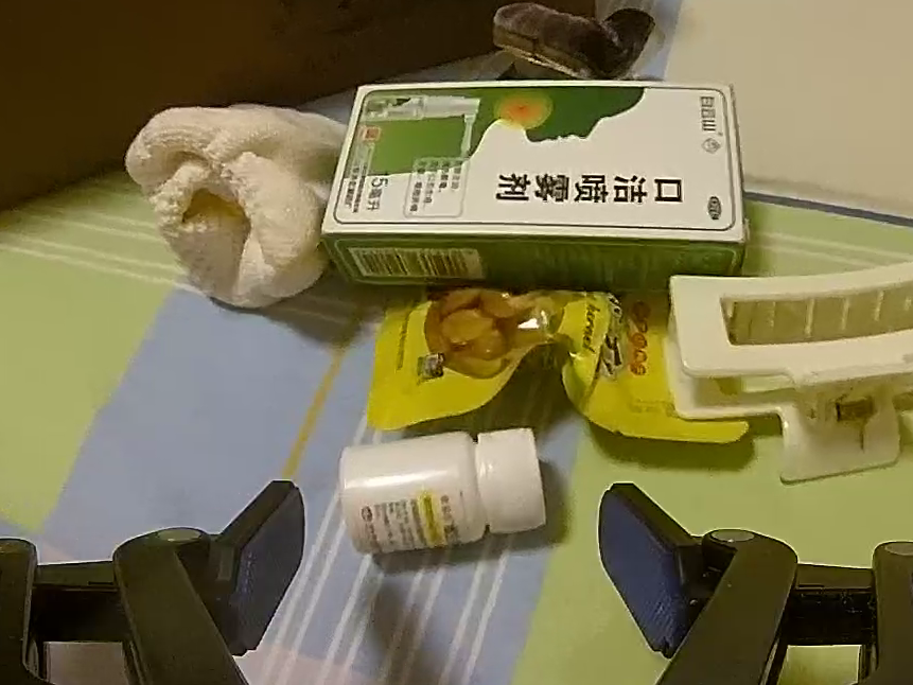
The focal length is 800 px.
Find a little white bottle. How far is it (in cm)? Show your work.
Location: (442, 494)
Opposite edges: (343, 503), (541, 479)
Size in the image = sqrt((541 - 343)**2 + (503 - 479)**2) = 199 px
Real size ~ 4.7 cm
Distance from the camera = focal length * real size / size in the image = 800 * 4.7 / 199 = 18.9 cm
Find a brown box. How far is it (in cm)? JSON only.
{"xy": [198, 1], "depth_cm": 25.8}
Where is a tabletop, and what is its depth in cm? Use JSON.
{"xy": [877, 22], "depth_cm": 29.5}
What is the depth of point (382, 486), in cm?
18.2
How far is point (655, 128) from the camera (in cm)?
21.3
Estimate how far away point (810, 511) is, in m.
0.189
